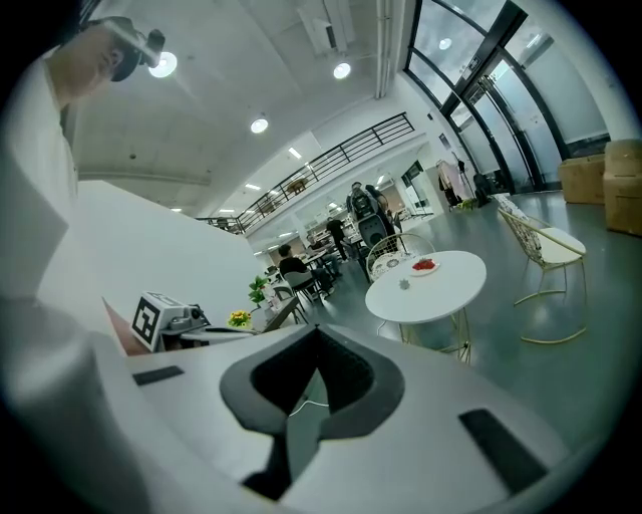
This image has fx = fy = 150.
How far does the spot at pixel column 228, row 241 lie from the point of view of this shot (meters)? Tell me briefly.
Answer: Looks like 3.43 metres.
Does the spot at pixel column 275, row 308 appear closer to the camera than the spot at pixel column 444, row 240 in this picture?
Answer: yes
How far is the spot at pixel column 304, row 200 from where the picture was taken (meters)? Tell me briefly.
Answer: I'd say 5.13 metres.
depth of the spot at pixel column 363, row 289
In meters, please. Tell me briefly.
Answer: Somewhere near 2.40 metres.
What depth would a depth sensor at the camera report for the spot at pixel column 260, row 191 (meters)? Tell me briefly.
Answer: That's 5.69 metres.
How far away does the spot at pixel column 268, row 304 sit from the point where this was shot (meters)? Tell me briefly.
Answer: About 1.31 metres from the camera.
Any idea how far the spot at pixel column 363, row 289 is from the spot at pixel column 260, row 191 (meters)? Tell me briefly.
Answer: approx 5.54 metres
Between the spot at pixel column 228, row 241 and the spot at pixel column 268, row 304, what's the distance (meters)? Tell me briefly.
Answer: Somewhere around 2.90 metres.
